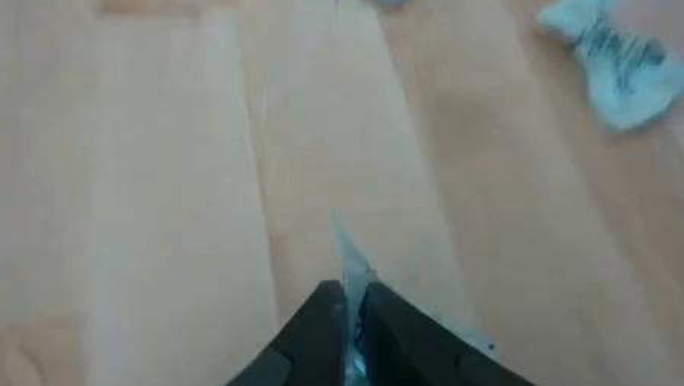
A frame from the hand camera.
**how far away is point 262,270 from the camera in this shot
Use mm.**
117 mm.

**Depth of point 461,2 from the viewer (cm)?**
17.0 cm.

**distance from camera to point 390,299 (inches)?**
3.8 in.

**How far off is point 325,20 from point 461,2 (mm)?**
47 mm.

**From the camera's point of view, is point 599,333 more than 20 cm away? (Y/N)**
N.

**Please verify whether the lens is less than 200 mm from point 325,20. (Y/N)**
Y.

